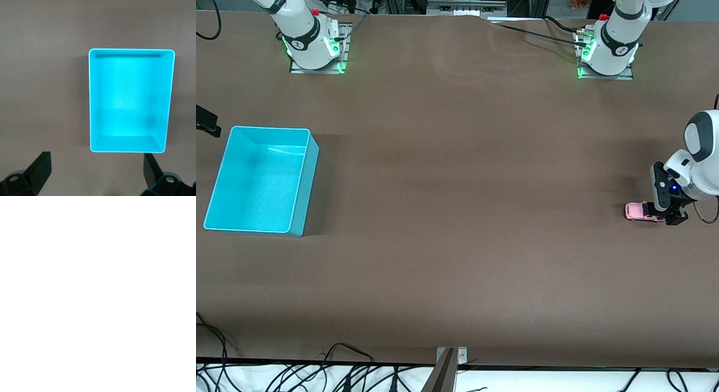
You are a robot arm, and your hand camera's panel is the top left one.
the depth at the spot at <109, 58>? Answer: 51.8 centimeters
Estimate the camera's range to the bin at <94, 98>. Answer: 51.7 centimeters
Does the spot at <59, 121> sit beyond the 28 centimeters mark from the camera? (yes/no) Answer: yes
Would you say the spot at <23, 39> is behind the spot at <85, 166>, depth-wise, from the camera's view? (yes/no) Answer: no
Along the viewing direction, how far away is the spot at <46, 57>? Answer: 54.1 centimeters
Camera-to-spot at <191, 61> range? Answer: 50.0 centimeters
